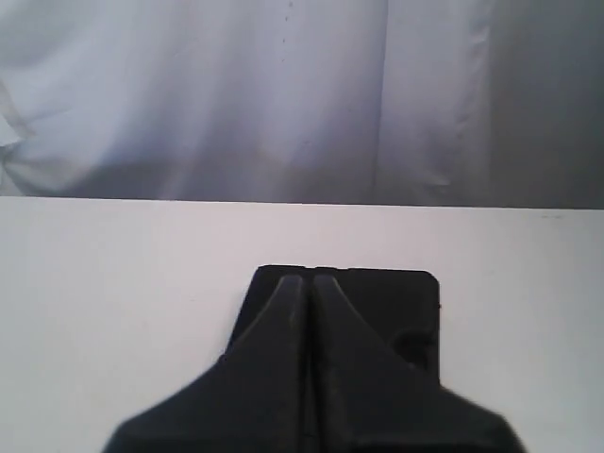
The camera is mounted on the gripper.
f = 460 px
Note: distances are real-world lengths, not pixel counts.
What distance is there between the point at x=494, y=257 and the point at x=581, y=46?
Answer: A string stretched from the point at x=494, y=257 to the point at x=581, y=46 would measure 0.330 metres.
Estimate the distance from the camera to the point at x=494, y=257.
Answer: The photo places the point at x=494, y=257 at a depth of 0.598 metres.
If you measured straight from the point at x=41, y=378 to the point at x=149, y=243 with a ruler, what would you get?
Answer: As the crow flies, the point at x=41, y=378 to the point at x=149, y=243 is 0.229 metres.
